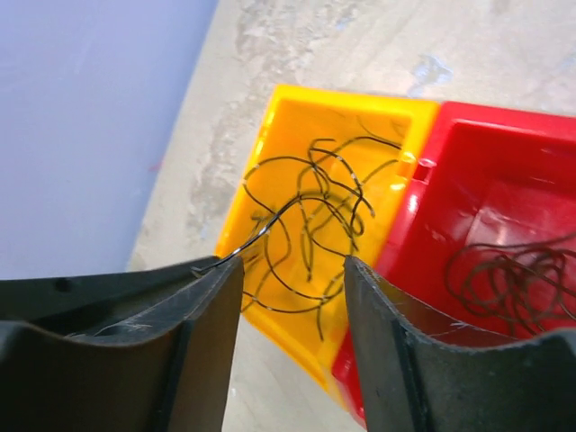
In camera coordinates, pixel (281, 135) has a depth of 10 inches.
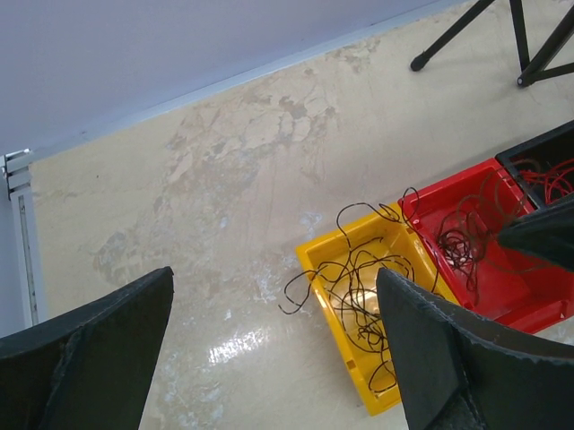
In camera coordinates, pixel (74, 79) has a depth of 19 inches.
